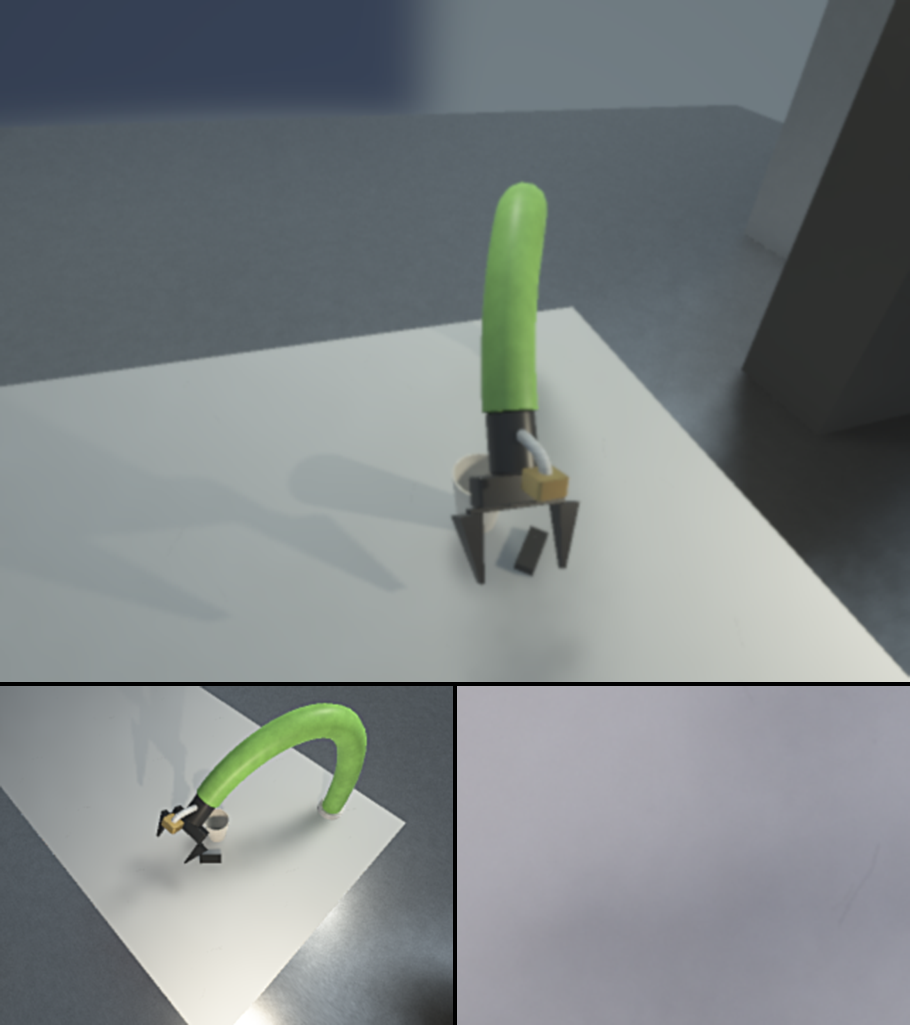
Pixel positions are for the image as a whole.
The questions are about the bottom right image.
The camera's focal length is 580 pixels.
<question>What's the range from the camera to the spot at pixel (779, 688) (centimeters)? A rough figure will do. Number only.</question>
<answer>29</answer>
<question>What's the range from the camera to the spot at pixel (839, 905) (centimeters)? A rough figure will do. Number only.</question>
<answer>24</answer>
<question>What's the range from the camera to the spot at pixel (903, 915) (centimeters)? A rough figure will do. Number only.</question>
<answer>24</answer>
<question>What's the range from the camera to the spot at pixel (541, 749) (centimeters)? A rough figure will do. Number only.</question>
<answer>26</answer>
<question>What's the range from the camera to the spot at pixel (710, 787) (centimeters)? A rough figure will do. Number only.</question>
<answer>26</answer>
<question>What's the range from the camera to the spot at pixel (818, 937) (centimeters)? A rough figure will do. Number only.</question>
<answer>23</answer>
